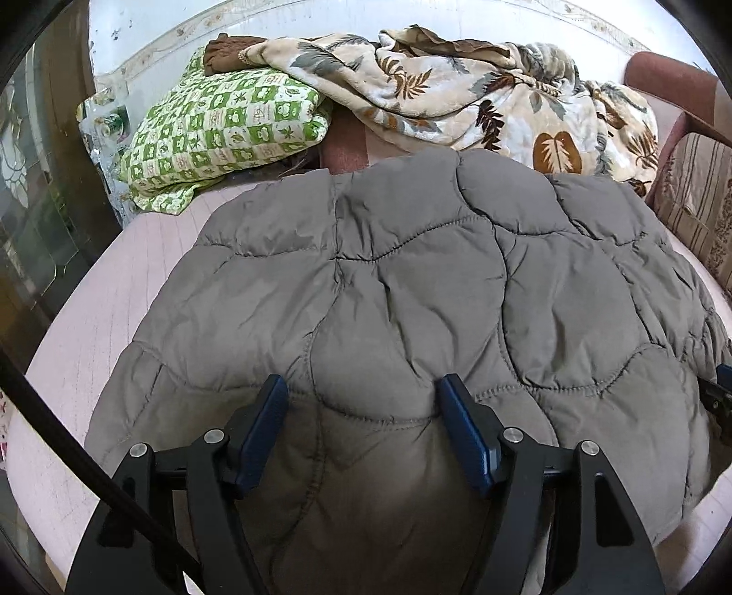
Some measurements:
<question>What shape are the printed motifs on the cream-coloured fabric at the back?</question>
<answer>They are shaped like leaves.</answer>
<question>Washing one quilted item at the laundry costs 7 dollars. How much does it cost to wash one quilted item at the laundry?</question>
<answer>It costs 7 dollars.</answer>
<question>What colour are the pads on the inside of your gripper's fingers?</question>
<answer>The pads are blue.</answer>
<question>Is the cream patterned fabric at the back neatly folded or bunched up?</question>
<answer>It is bunched up in a loose heap.</answer>
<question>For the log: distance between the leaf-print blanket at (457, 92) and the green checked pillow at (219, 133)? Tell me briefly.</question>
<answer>They're about 43.3 centimeters apart.</answer>
